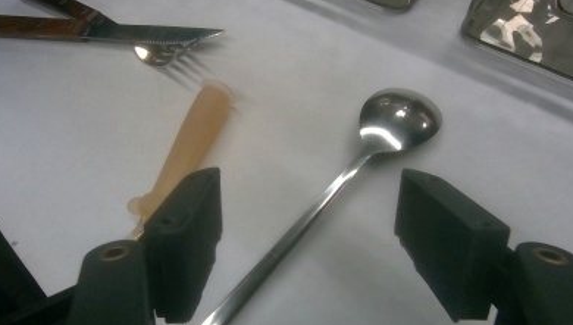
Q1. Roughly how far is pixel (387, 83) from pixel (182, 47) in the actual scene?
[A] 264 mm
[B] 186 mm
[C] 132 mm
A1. C

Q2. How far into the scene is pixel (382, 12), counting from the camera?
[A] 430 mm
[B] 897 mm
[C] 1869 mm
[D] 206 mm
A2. D

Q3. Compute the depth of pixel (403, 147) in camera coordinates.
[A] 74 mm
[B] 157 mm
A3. B

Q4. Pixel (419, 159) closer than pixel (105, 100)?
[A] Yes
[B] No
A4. A

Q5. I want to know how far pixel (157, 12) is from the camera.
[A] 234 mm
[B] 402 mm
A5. A

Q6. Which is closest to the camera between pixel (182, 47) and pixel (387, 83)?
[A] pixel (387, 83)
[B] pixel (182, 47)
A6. A

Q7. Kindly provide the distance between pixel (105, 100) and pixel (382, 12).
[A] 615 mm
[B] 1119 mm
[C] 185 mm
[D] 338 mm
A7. C

